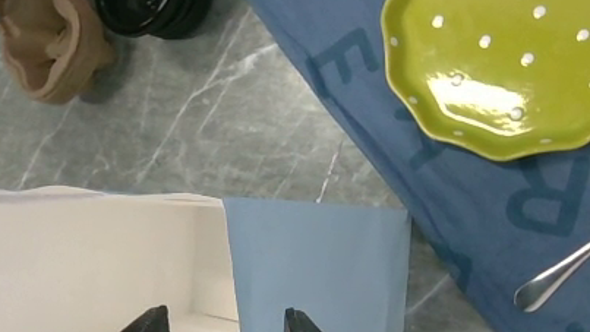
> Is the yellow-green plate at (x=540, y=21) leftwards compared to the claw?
Nope.
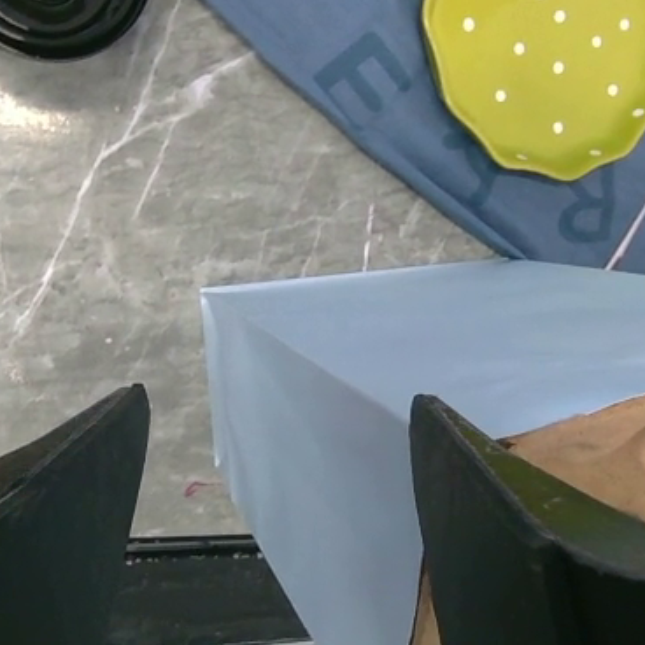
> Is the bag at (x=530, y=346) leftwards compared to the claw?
Nope.
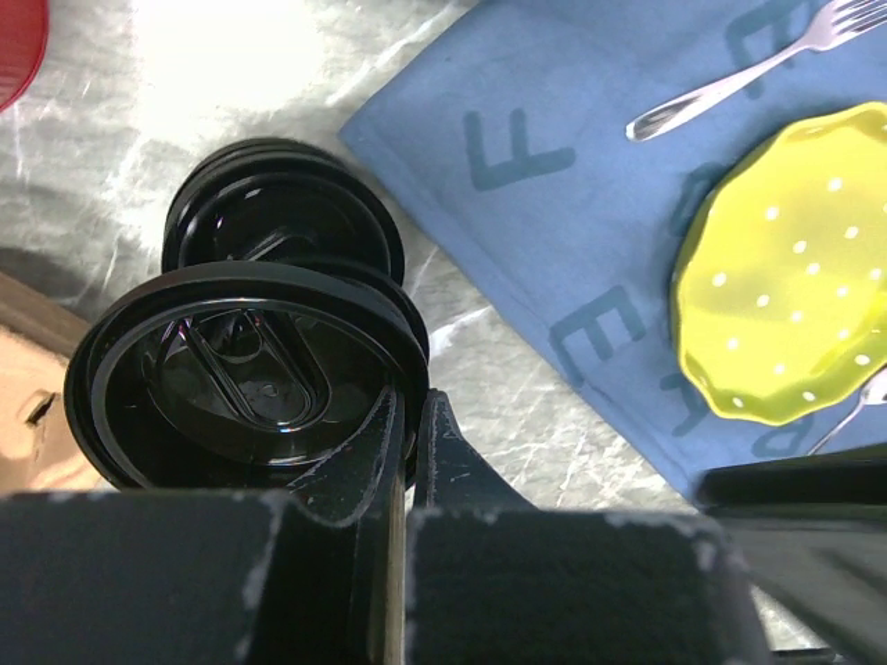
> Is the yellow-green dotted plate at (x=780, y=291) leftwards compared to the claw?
Nope.
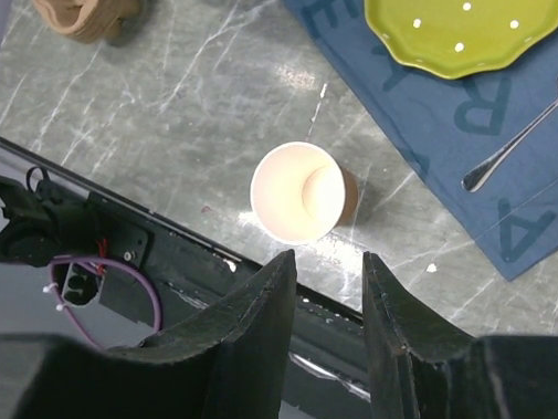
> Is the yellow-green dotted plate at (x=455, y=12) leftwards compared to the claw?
Nope.
